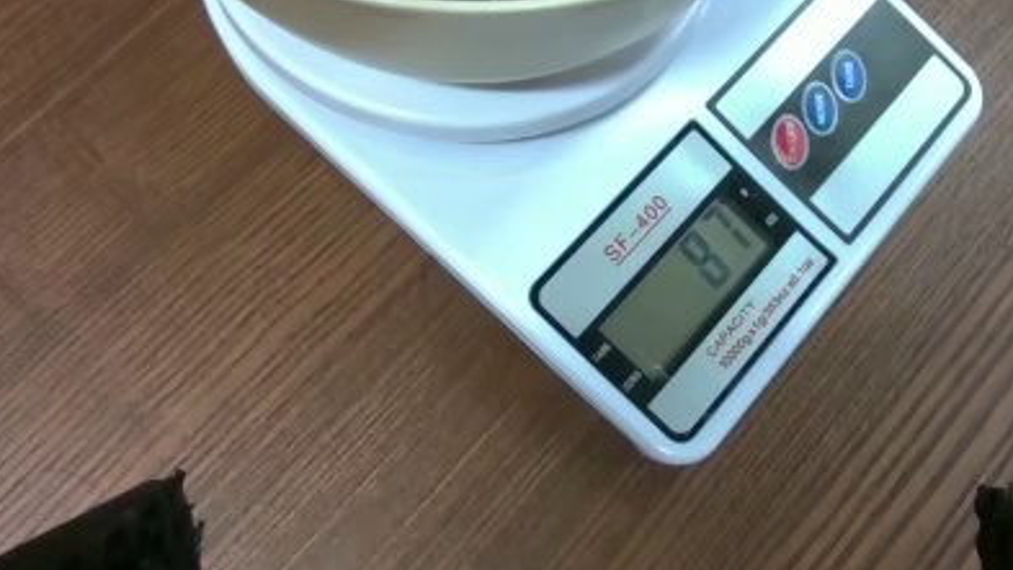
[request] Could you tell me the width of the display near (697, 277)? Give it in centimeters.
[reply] Somewhere near 1.9cm.
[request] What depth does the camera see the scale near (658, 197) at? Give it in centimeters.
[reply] Looks like 22.3cm.
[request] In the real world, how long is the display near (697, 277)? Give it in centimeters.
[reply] That's around 4.9cm.
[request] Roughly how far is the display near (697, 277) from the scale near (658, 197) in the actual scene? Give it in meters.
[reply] ~0.023m
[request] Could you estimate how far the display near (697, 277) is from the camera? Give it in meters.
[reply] The camera is 0.221m from the display near (697, 277).
